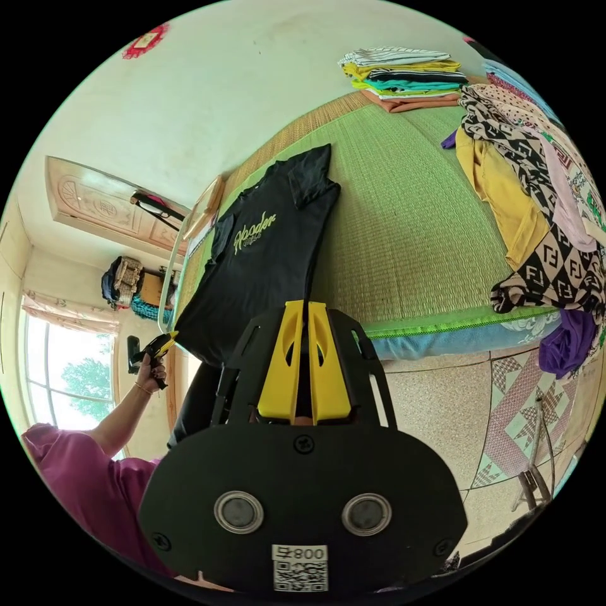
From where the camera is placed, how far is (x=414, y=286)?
24.7 centimetres

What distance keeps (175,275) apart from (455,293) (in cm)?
317.8

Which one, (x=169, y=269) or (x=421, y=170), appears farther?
(x=169, y=269)

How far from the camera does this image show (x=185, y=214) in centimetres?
127.8

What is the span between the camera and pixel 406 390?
67.6 centimetres

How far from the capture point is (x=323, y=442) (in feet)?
0.146

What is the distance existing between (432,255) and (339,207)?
0.794 ft

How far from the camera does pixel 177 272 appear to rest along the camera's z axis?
2338mm

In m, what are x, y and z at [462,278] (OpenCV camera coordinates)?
(0.234, -0.044, 0.199)

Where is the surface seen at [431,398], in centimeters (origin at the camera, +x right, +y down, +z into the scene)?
(55.6, 40.1, 60.0)

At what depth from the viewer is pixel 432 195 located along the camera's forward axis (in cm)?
24.6

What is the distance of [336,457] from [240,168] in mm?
1364

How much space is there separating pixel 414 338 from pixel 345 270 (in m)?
0.176

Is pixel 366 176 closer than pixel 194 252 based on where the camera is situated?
Yes

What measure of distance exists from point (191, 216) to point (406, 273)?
1.561 m

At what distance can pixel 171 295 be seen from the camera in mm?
2290

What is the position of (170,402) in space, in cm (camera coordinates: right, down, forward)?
(-270.7, 189.1, 257.4)

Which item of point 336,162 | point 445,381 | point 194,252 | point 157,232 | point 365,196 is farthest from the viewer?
point 157,232

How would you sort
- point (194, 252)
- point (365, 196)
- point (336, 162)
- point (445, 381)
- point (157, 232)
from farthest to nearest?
point (157, 232)
point (194, 252)
point (445, 381)
point (336, 162)
point (365, 196)

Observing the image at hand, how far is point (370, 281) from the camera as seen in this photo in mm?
296

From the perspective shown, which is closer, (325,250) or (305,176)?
(325,250)

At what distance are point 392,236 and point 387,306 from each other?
13.3 cm

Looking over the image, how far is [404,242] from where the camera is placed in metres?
0.271
